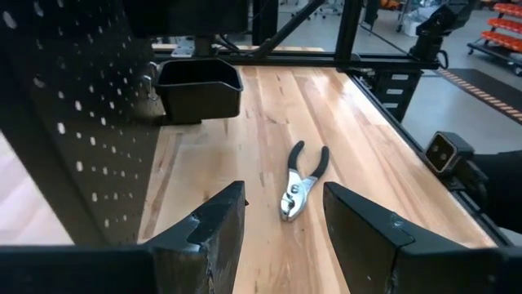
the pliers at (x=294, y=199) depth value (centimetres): 30
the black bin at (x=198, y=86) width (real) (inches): 4
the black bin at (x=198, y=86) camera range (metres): 0.32
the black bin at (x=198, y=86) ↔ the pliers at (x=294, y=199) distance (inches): 7
